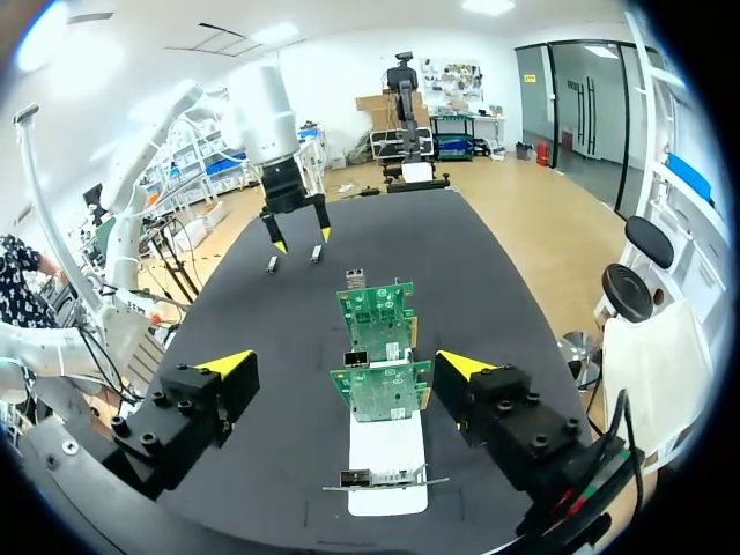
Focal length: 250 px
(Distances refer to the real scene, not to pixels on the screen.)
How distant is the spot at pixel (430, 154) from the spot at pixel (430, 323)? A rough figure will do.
Looks like 3134mm.
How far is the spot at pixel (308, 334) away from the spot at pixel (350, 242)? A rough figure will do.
Somewhere around 250mm.
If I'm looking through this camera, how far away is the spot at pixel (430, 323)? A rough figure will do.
The spot at pixel (430, 323) sits about 338mm away.
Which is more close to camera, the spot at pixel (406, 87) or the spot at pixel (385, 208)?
The spot at pixel (385, 208), by the look of it.
